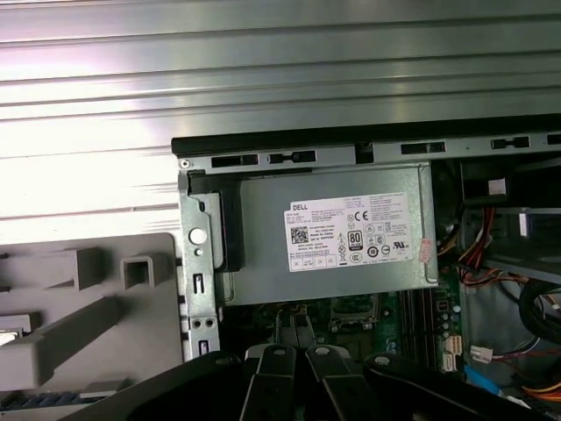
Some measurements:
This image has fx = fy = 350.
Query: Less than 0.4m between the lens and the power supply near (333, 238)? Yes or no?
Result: Yes
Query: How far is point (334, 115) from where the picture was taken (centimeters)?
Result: ~36.9cm
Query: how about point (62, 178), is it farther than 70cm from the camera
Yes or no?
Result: No
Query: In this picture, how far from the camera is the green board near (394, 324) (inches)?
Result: ~14.1in
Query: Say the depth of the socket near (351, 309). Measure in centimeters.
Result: ~35.5cm
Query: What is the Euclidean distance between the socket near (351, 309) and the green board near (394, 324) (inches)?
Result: ~2.0in
